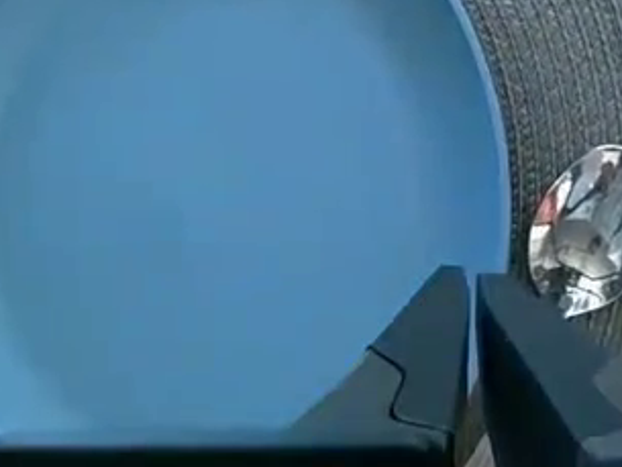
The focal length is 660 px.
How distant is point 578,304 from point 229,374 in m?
0.14

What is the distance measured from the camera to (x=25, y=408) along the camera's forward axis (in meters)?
0.31

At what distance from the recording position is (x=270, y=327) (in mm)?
250

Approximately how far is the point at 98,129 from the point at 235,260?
3.29 inches

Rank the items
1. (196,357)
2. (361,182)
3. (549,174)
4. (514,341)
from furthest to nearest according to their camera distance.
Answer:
(196,357) → (361,182) → (549,174) → (514,341)

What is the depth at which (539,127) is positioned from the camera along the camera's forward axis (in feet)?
0.64

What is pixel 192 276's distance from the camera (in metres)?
0.27

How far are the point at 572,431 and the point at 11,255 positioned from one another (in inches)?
11.72

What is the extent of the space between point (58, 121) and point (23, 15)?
0.05m

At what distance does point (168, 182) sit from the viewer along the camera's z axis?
0.27m

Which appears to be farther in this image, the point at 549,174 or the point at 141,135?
the point at 141,135

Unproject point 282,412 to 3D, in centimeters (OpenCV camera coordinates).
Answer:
(-0.9, 6.5, 25.0)

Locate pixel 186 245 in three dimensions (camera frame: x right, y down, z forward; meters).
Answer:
(-0.047, 0.004, 0.266)

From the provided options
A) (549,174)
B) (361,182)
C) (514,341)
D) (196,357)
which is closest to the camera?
(514,341)

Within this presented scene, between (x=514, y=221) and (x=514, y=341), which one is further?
(x=514, y=221)

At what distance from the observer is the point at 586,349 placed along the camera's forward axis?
72 millimetres

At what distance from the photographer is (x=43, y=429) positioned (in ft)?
1.01

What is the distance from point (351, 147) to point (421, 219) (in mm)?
35

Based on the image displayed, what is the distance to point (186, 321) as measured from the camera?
0.27 m

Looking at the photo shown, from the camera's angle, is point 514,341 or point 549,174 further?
point 549,174

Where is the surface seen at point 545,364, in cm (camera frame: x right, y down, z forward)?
(2.5, 1.4, 7.0)

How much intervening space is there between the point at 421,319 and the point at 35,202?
10.18 inches

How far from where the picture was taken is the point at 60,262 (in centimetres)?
30.0
